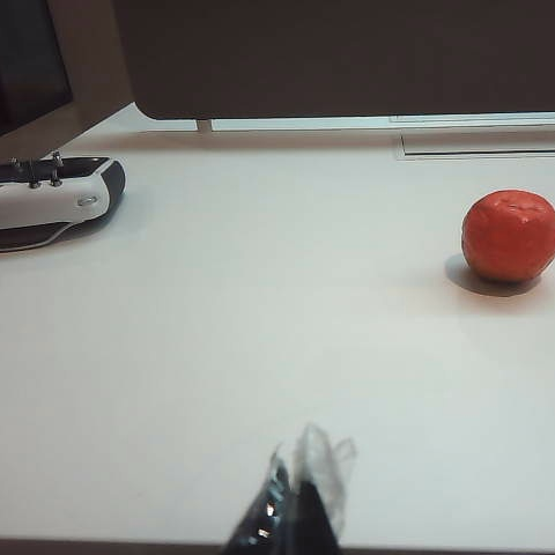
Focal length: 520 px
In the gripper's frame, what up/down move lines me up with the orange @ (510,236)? Down 8.1 centimeters.
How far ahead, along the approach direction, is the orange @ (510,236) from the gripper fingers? 29.2 centimeters.
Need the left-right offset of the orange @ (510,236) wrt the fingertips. Right 13.1 centimeters.
